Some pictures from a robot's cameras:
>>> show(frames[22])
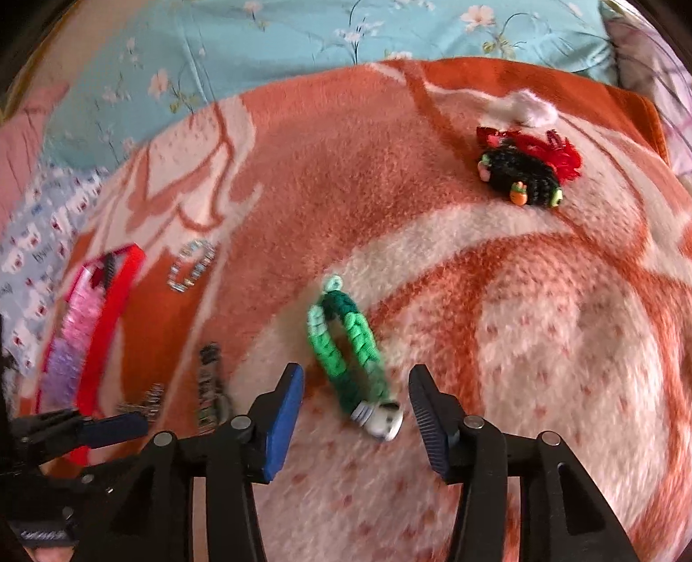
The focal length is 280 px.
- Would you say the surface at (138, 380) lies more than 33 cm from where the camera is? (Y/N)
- N
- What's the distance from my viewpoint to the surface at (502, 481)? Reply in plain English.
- About 4.6 cm from the camera.
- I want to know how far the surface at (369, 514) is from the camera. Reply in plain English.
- It's 8.6 cm away.
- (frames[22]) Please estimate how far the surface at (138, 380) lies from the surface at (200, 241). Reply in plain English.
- Looks like 17.7 cm.
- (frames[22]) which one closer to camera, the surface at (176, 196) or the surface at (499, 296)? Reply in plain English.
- The surface at (499, 296) is nearer the lens.
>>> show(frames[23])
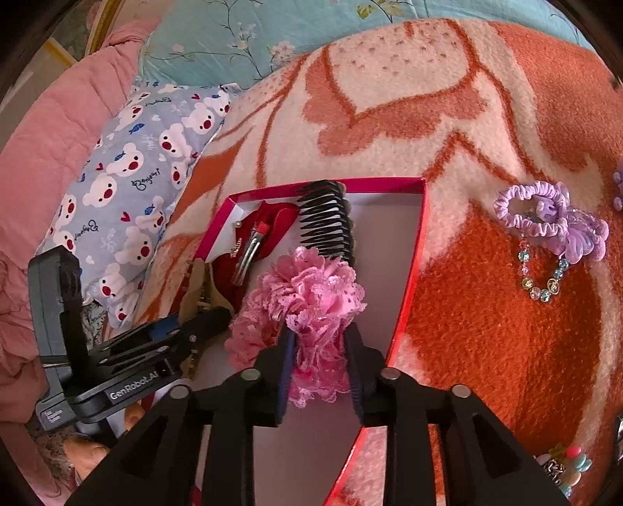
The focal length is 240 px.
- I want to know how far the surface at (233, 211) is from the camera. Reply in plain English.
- 25.9 cm from the camera.
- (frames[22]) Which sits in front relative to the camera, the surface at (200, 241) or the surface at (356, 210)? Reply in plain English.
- The surface at (356, 210) is closer.
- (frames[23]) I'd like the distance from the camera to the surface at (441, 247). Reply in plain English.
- Looks like 14.3 cm.
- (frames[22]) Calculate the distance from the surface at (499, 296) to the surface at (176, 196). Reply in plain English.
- Around 43.2 cm.
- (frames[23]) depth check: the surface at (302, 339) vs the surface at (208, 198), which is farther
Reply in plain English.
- The surface at (208, 198) is the farther one.
